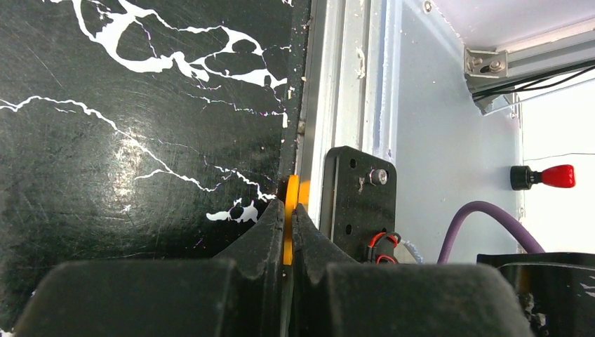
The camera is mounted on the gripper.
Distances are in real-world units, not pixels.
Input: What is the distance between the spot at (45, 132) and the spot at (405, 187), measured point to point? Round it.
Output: ~9 inches.
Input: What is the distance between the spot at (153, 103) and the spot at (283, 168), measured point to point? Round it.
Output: ~3 inches.
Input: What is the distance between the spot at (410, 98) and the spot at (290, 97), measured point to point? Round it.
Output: ~6 inches.
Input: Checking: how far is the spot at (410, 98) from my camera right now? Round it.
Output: ~10 inches.
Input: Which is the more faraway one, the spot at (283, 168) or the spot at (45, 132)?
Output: The spot at (283, 168).
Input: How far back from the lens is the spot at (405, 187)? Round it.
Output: ~10 inches.
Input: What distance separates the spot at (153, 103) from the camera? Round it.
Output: ~5 inches.
